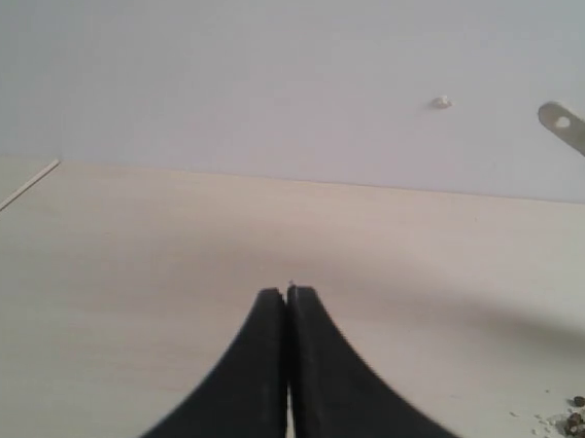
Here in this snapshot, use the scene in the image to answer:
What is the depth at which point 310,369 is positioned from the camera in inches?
3.25

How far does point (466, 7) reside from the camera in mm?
565

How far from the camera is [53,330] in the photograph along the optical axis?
42.5cm

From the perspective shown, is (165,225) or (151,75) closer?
(165,225)

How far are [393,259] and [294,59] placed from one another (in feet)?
0.88

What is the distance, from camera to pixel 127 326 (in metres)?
0.43

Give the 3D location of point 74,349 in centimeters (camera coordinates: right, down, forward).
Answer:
(-17.3, 10.3, 40.8)

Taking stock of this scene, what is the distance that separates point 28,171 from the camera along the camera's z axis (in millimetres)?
687

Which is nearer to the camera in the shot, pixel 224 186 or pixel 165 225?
pixel 165 225

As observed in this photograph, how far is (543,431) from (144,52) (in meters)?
0.56

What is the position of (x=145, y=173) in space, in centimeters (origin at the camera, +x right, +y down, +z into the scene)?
(-20.5, -6.4, 70.3)

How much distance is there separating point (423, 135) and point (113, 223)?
1.308ft

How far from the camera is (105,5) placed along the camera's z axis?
588mm

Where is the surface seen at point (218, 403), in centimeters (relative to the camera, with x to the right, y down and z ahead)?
(-1.0, 2.6, 7.3)

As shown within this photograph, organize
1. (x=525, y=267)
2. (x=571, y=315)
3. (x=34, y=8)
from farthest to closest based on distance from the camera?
1. (x=34, y=8)
2. (x=525, y=267)
3. (x=571, y=315)

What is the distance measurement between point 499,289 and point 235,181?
0.36 m

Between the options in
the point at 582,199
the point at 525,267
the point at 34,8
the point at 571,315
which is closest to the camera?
the point at 571,315

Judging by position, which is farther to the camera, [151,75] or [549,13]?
[151,75]

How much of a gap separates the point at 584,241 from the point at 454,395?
323 millimetres

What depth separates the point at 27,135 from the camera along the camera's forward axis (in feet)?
2.28

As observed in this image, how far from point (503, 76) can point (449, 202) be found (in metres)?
0.17

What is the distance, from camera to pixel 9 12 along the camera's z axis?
1.965 feet

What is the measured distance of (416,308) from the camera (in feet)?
1.56
